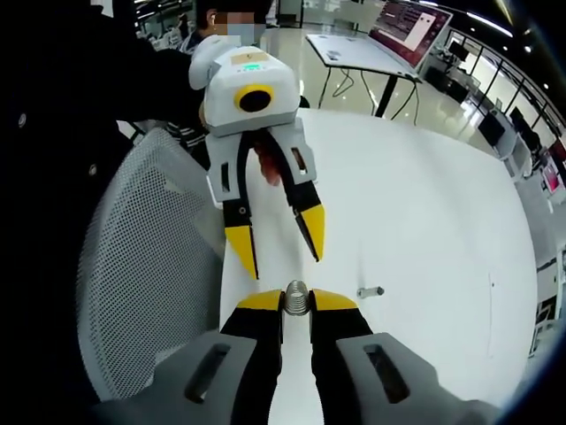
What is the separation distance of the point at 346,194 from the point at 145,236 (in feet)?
1.005

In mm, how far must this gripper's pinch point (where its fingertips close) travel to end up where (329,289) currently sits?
135

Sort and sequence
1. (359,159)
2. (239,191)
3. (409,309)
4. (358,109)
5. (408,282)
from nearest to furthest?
(239,191) < (409,309) < (408,282) < (359,159) < (358,109)

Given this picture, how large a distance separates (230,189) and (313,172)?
73 mm

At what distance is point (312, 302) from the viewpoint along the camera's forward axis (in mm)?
98

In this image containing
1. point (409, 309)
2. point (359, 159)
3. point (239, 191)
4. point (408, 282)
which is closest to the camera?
point (239, 191)

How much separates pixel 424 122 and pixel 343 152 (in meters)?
2.443

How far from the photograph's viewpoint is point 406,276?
24.6 centimetres

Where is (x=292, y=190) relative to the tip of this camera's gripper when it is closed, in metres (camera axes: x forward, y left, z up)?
(0.034, 0.002, 0.078)

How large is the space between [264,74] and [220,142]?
0.073m

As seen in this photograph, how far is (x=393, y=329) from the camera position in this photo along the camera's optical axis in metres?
0.207

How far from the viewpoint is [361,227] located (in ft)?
0.939

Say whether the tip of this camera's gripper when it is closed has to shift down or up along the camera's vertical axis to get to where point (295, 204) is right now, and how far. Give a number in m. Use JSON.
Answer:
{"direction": "up", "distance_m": 0.066}

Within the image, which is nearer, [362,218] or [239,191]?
[239,191]

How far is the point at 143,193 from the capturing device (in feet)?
0.540

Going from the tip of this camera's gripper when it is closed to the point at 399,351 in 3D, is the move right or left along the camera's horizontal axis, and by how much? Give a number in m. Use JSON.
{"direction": "right", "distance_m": 0.033}

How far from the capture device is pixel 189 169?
0.765ft

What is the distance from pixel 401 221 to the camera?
0.291 meters

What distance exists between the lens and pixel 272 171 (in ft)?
0.652

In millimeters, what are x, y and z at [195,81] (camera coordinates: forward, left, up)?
(104, 72, 98)

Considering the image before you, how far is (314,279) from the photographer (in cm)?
24.7

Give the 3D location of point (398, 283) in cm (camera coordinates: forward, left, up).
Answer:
(24.1, -16.9, -11.5)

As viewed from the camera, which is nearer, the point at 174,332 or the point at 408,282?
the point at 174,332

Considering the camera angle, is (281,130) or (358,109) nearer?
(281,130)

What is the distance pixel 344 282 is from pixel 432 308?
177 millimetres

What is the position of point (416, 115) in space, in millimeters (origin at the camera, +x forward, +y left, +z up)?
(1867, -1709, 1270)

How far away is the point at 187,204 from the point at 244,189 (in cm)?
12.5
